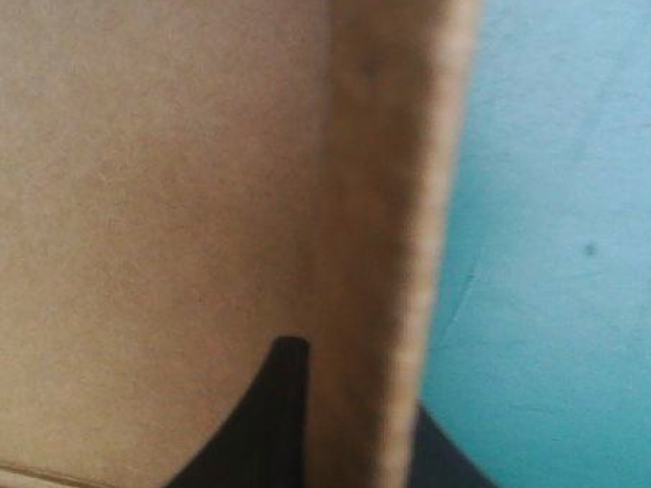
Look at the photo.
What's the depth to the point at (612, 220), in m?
I'd say 0.221 metres.
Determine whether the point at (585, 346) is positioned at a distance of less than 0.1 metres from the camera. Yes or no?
No.
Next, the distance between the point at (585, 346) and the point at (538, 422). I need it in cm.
They're about 2.9 centimetres apart.
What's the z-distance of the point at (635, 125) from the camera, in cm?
Somewhere near 21.5 centimetres.
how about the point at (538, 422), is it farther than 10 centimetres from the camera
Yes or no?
Yes.
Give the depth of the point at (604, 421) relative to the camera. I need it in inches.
9.2 inches.
